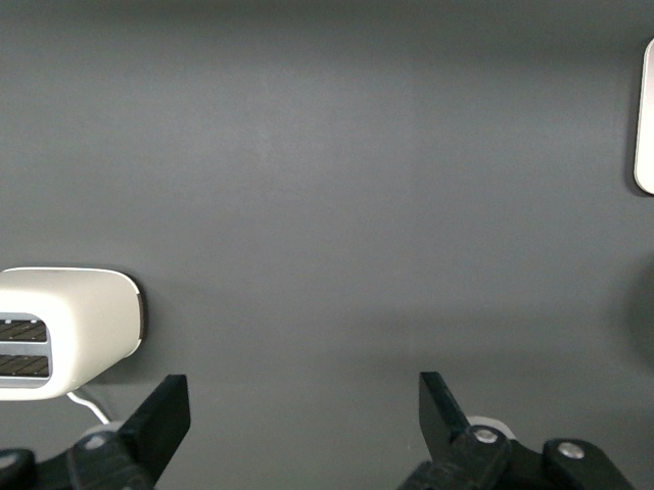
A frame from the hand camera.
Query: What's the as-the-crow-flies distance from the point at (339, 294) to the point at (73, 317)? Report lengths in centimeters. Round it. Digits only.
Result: 34
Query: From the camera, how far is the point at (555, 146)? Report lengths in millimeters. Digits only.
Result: 555
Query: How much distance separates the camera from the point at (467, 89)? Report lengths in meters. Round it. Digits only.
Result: 0.55
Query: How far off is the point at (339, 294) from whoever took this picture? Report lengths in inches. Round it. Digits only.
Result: 23
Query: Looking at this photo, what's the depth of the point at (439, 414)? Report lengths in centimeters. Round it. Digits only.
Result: 12
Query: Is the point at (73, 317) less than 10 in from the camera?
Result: no
